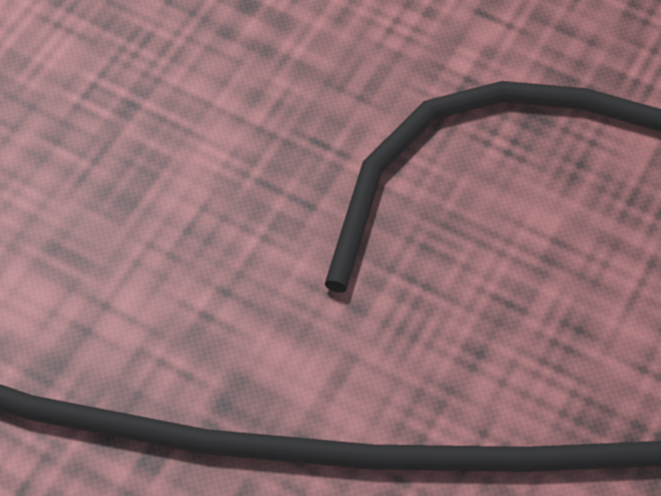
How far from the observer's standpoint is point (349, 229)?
403mm

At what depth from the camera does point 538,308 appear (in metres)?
0.399

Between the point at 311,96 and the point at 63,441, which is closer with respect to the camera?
the point at 63,441

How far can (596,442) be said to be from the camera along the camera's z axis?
38.0cm

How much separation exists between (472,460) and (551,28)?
5.65 inches

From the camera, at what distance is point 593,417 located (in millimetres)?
383

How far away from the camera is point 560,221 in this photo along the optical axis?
412mm

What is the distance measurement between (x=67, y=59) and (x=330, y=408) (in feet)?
0.444

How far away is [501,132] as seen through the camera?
0.427 m

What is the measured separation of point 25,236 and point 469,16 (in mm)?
147

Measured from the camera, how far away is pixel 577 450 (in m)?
0.372

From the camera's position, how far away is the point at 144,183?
0.417 m

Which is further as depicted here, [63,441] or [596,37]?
[596,37]

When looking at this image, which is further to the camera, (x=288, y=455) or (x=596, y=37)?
(x=596, y=37)

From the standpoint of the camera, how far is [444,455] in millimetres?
371

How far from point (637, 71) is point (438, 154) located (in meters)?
0.067

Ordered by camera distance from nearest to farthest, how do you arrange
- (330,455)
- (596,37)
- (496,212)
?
(330,455) → (496,212) → (596,37)

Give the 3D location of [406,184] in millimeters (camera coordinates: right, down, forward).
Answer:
(21, -18, 418)

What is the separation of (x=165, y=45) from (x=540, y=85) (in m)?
0.111

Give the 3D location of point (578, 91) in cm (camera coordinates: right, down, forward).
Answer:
(7.1, -4.5, 42.7)

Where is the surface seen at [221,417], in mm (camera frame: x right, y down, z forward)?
(-28, 43, 382)

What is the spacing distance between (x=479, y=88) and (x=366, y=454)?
117 mm

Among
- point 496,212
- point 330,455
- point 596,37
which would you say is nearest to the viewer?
point 330,455
